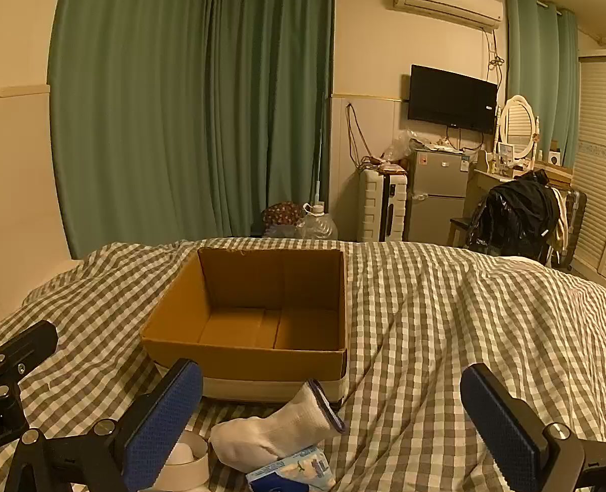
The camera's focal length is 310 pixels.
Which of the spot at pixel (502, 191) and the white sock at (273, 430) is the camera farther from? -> The spot at pixel (502, 191)
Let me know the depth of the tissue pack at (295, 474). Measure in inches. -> About 8.5 inches
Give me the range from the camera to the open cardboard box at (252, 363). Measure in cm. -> About 28.0 centimetres
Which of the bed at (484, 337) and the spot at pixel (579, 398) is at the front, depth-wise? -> The spot at pixel (579, 398)
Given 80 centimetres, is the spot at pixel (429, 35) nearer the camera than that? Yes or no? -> No
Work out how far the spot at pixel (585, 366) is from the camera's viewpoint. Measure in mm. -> About 237 millimetres
